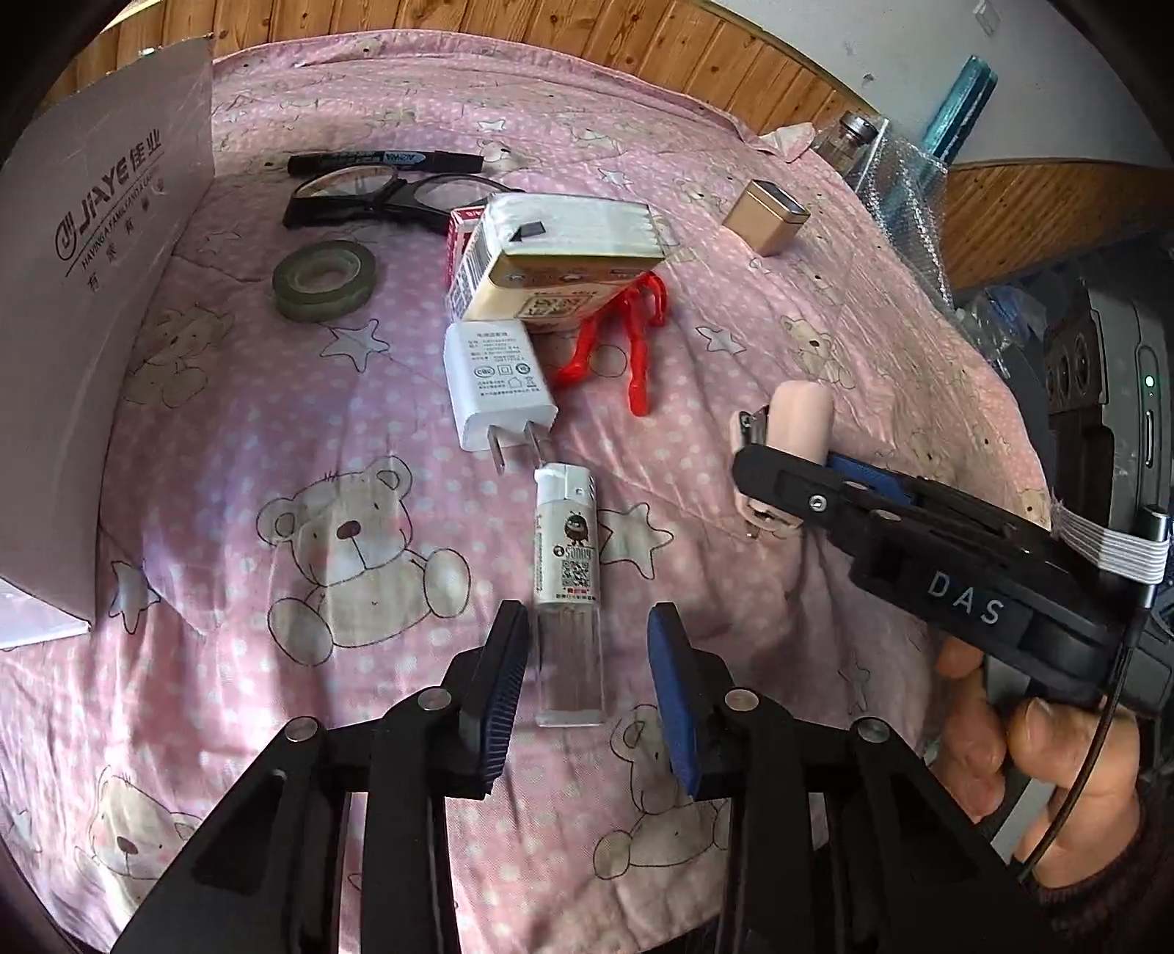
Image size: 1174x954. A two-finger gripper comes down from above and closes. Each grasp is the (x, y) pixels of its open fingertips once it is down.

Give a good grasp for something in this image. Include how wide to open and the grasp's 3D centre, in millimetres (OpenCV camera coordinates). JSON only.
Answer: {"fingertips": [[467, 222], [563, 354]], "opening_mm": 73, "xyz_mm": [-25, -70, 130]}

